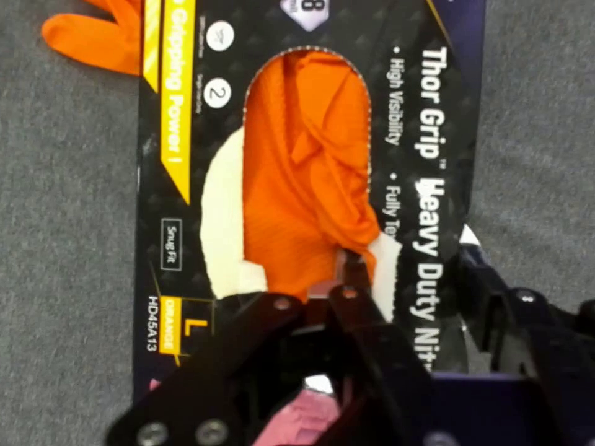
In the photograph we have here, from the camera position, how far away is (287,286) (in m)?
0.162

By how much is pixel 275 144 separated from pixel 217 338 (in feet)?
0.244

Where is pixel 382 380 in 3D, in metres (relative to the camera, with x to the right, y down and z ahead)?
(0.016, 0.029, 0.084)

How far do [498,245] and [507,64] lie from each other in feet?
0.399

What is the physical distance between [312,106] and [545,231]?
22.7 cm

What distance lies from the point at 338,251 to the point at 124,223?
20.1cm

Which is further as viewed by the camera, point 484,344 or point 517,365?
point 484,344

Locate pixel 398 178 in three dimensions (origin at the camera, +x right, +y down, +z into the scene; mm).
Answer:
(34, -15, 152)

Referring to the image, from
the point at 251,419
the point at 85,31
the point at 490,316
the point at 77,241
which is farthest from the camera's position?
the point at 77,241

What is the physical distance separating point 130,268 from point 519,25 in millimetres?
305

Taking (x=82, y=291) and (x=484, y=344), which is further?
(x=82, y=291)

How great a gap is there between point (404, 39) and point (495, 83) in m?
0.178

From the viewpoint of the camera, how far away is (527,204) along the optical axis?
0.983 ft

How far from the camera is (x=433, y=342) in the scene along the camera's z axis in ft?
0.526

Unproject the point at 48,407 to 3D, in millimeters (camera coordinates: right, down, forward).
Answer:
(-169, 126, 324)

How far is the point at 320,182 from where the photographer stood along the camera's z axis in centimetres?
15.3

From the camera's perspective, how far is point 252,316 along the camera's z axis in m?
0.114

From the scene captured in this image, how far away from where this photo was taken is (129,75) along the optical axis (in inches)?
11.85

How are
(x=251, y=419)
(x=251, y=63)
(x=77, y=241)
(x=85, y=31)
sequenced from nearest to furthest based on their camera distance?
(x=251, y=419)
(x=251, y=63)
(x=85, y=31)
(x=77, y=241)

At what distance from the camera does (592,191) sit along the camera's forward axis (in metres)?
0.298

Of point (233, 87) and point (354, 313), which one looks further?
point (233, 87)

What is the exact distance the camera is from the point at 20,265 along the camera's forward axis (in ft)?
1.037

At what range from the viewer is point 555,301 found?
1.000 feet
